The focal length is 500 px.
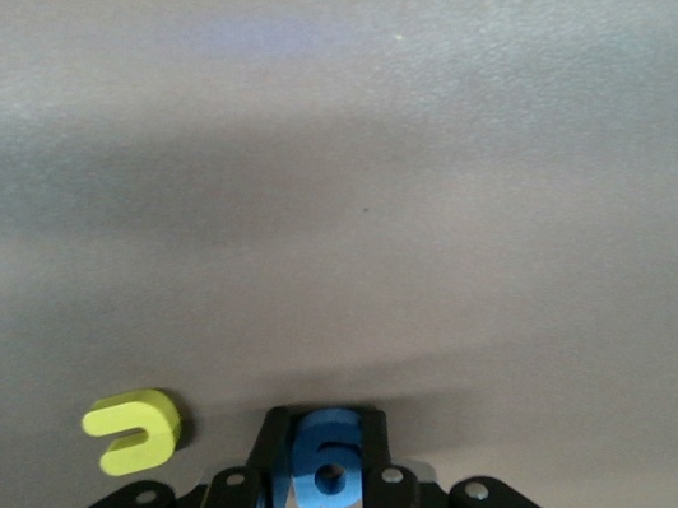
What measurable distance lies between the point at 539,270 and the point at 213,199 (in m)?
0.099

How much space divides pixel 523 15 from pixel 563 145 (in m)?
0.037

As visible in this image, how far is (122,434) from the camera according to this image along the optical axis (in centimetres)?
15.7

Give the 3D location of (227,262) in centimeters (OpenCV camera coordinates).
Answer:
(-3.2, 0.3, 14.4)

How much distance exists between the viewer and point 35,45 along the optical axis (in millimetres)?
126

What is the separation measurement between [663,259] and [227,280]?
0.134 metres

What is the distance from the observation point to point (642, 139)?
0.138 m

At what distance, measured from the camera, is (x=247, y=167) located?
0.448ft

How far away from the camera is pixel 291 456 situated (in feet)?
0.487

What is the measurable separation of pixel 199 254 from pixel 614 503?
0.556 feet

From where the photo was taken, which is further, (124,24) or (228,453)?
(228,453)

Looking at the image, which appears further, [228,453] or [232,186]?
[228,453]

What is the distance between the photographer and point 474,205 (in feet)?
0.465

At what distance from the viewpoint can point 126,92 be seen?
13.0 centimetres

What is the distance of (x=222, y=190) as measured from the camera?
13.8 centimetres

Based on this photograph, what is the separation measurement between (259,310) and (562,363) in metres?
0.099

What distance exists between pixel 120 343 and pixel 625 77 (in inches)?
6.47

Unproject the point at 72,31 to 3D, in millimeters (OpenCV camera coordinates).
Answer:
(-67, -56, 126)

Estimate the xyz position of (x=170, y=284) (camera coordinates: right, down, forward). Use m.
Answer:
(-0.049, 0.009, 0.145)

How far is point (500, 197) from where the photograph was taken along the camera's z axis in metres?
0.141

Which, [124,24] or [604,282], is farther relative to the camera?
[604,282]
